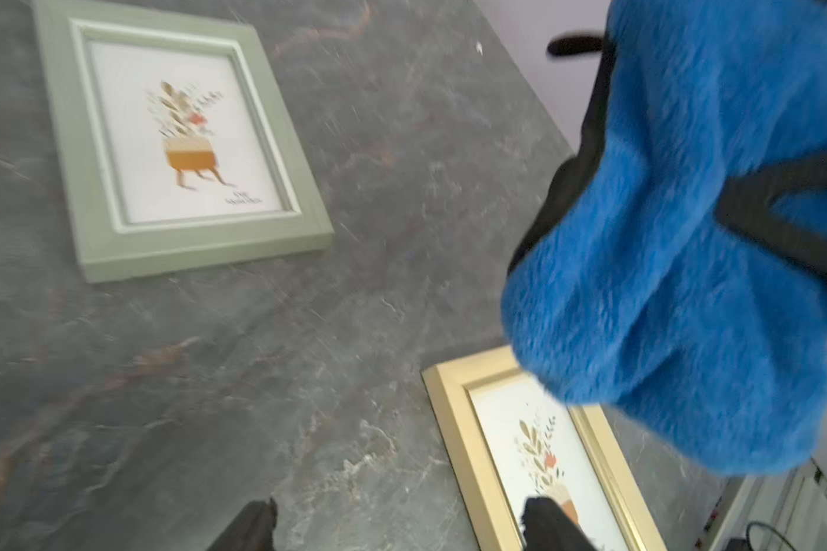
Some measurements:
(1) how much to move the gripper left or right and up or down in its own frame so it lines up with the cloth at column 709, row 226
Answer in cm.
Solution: 10.6 right, 4.9 up
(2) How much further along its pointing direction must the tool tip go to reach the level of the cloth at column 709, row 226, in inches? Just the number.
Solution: 2.5
